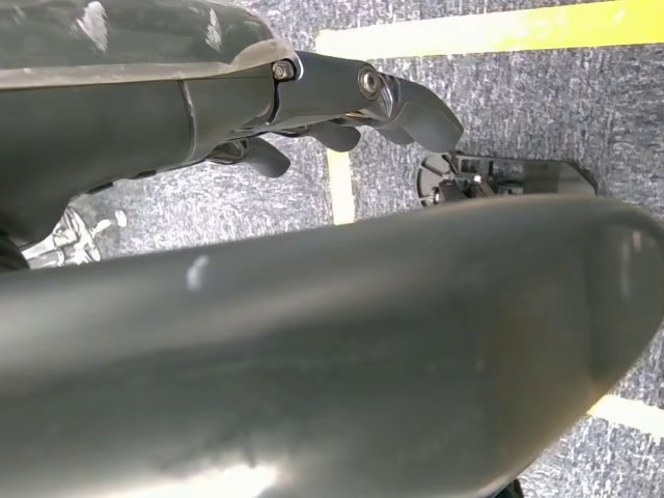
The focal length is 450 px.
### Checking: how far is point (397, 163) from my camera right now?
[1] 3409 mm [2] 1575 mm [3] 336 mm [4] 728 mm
[4] 728 mm

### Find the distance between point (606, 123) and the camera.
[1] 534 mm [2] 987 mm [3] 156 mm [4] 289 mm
[1] 534 mm

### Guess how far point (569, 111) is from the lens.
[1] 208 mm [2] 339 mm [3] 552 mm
[3] 552 mm

